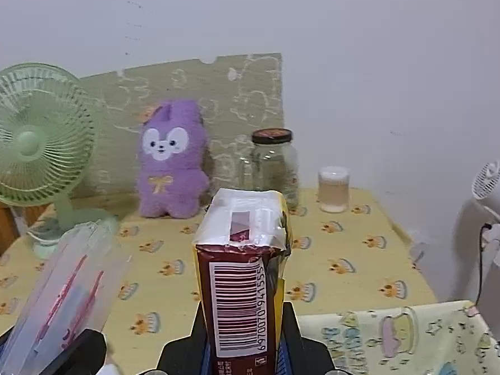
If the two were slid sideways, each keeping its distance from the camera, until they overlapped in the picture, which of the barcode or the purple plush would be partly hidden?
the purple plush
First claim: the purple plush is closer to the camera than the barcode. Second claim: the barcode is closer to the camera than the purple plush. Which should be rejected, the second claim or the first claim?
the first claim
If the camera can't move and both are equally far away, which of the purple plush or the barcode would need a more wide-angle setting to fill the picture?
the purple plush
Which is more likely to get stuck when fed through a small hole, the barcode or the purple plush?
the purple plush
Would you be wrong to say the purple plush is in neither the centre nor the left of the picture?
yes
